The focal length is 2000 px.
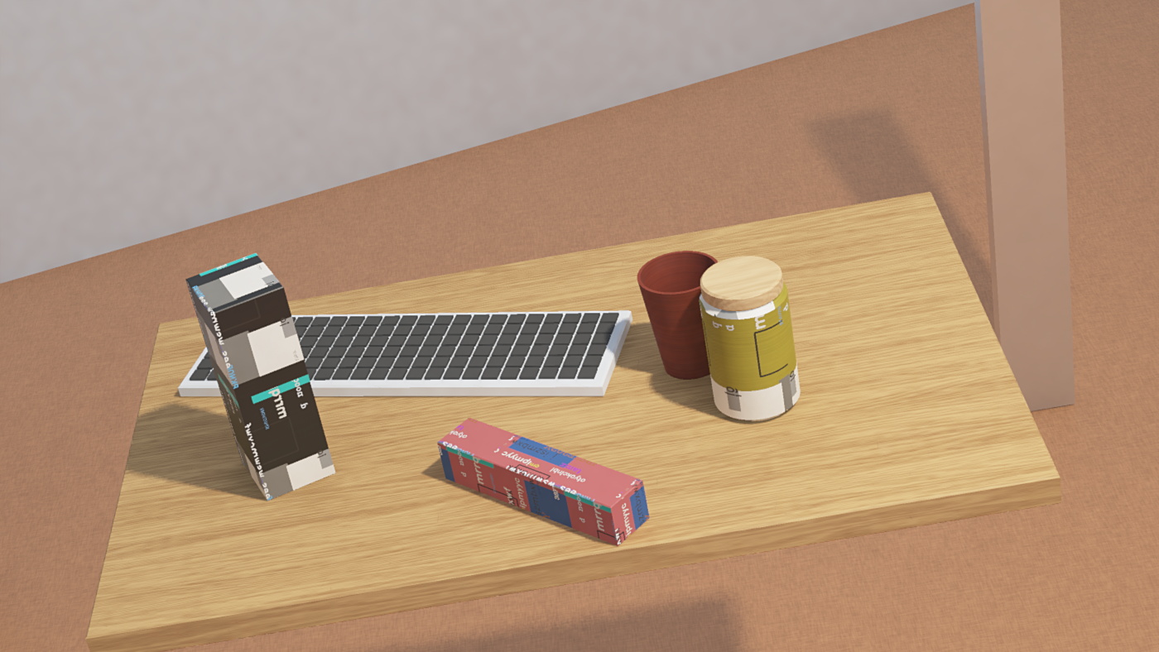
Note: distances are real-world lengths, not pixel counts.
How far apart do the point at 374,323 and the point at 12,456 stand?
1934 millimetres

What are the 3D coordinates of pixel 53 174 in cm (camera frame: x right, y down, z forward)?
(-111.8, -32.3, 424.9)

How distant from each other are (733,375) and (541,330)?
25.7 centimetres

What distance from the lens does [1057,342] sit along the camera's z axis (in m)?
3.259

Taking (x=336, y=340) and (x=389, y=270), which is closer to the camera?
(x=336, y=340)

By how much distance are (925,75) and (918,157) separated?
1.264ft

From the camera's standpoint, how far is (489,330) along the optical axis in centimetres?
196.0

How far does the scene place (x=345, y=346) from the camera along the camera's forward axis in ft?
6.500

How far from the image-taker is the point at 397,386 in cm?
190.9

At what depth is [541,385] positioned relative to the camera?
6.132ft

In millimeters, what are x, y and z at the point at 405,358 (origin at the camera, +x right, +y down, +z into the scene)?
(-169, 32, 1941)

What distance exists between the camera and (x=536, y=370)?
6.185 feet

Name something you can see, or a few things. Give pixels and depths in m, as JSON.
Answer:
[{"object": "keyboard", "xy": [450, 354], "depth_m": 1.934}]

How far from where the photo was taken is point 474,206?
4275 millimetres

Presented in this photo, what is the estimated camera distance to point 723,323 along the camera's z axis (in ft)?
5.680

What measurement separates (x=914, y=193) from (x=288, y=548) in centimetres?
250.2

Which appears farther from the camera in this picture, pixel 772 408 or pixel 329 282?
pixel 329 282

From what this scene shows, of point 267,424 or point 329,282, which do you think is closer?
point 267,424
